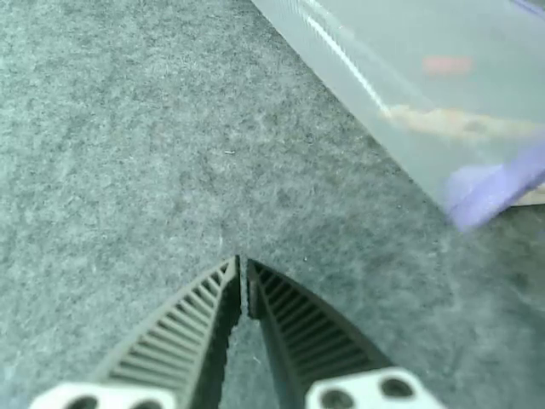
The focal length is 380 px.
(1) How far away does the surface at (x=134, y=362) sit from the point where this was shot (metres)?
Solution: It's about 0.084 metres away.
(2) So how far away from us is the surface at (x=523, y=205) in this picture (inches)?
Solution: Its depth is about 7.7 inches.
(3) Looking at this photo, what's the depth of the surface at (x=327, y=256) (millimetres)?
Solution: 176 millimetres or so.
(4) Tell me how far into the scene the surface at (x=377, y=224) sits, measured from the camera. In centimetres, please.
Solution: The camera is 18.5 centimetres from the surface at (x=377, y=224).
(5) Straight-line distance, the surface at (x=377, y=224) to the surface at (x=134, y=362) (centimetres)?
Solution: Around 13.1 centimetres, point to point.
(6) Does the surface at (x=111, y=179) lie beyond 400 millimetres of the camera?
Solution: Nope.
